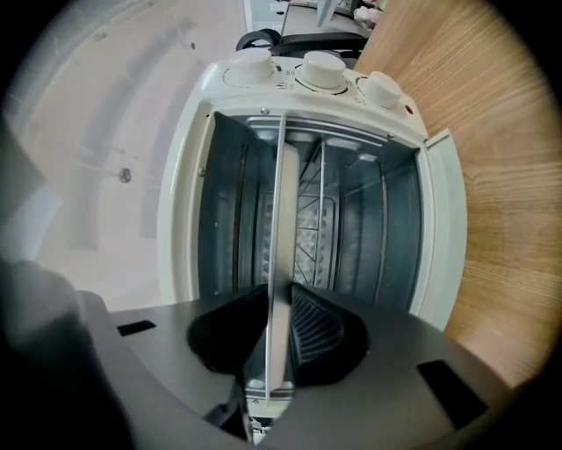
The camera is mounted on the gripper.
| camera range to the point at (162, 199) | 7cm |
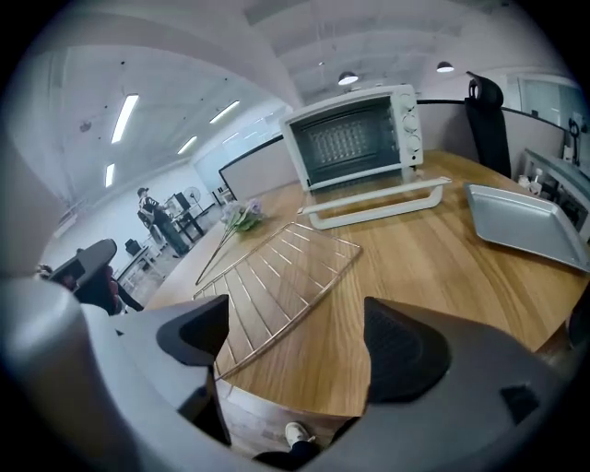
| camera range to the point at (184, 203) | 267cm |
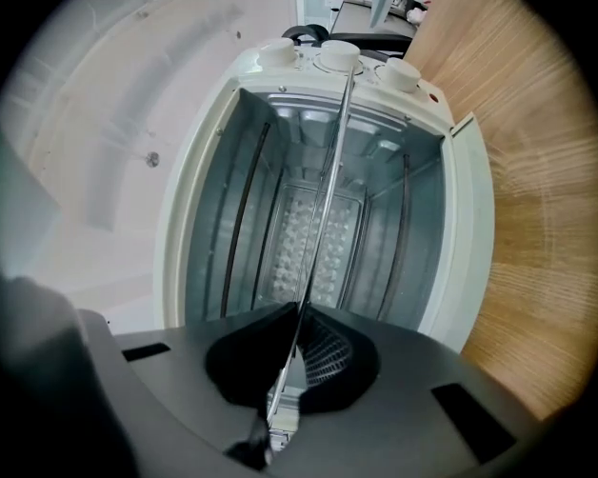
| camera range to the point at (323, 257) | 33cm |
